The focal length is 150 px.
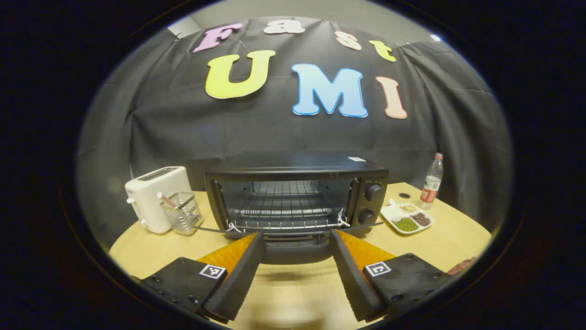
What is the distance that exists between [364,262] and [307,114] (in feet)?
2.076

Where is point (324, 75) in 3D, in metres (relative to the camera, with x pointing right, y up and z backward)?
(0.153, 0.517, -0.569)

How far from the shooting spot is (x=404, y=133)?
0.654 m

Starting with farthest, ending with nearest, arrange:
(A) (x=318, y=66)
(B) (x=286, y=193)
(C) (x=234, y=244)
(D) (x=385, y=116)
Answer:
(D) (x=385, y=116)
(A) (x=318, y=66)
(B) (x=286, y=193)
(C) (x=234, y=244)

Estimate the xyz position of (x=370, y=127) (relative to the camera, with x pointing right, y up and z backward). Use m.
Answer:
(0.389, 0.238, -0.638)

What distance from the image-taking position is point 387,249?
24.2cm

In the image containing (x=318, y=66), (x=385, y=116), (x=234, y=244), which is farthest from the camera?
(x=385, y=116)

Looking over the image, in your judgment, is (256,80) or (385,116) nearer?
(256,80)

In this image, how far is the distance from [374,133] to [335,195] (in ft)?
1.637

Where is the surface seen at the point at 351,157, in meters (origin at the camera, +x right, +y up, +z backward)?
(0.151, 0.033, -0.357)

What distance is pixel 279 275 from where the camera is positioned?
208 mm

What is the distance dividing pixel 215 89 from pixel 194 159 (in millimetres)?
384

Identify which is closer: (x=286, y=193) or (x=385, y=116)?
(x=286, y=193)

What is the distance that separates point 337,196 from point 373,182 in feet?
0.397

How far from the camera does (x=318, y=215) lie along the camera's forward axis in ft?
1.229

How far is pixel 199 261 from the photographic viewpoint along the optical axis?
0.065 meters

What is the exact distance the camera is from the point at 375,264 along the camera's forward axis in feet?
0.206

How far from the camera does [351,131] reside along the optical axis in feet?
2.087

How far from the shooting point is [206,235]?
30.9 centimetres

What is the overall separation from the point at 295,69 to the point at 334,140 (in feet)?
1.449

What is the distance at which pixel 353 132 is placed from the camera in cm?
63.8

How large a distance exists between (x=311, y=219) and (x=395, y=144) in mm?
669

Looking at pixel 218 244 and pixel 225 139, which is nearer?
pixel 218 244
